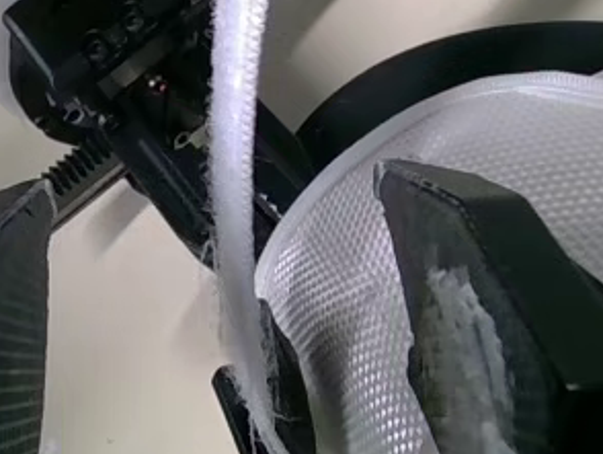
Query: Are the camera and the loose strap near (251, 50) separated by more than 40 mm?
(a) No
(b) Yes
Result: (b)
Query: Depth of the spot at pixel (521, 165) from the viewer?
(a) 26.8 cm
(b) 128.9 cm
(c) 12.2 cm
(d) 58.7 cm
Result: (c)
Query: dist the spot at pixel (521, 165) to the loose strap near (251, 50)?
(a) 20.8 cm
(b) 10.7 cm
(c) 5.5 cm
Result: (c)
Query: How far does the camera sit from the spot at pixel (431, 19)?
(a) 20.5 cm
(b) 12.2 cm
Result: (a)
